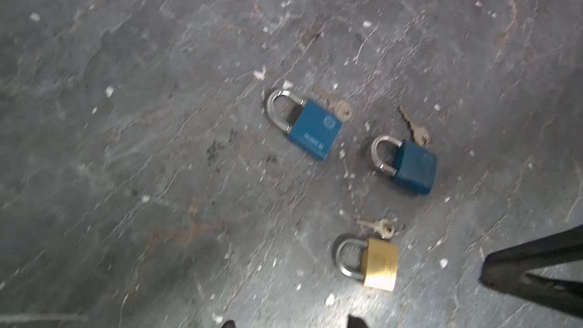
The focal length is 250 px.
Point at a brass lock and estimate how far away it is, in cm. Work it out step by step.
Position in the image: (380, 256)
Edges: (335, 255), (397, 267)
Size in the image = √((397 - 335)² + (267 - 255)²) = 63 px
Actual size ≈ 5.1 cm
Depth = focal length · actual size / size in the image = 250 · 5.1 / 63 = 20.2 cm
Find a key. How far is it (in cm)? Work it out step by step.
Position in the image: (340, 105)
Edges: (321, 87), (350, 118)
Size in the image = √((350 - 321)² + (118 - 87)²) = 42 px
Actual size ≈ 3.6 cm
Depth = focal length · actual size / size in the image = 250 · 3.6 / 42 = 21.4 cm
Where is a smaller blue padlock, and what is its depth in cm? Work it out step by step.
Position in the image: (413, 170)
Edges: (394, 180), (413, 142)
Size in the image = √((413 - 394)² + (180 - 142)²) = 42 px
Actual size ≈ 3.8 cm
Depth = focal length · actual size / size in the image = 250 · 3.8 / 42 = 22.6 cm
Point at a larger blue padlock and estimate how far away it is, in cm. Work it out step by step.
Position in the image: (312, 133)
Edges: (289, 138), (313, 102)
Size in the image = √((313 - 289)² + (138 - 102)²) = 43 px
Actual size ≈ 3.5 cm
Depth = focal length · actual size / size in the image = 250 · 3.5 / 43 = 20.3 cm
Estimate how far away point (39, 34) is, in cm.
17.8
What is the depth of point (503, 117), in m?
0.279
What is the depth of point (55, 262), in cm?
15.9
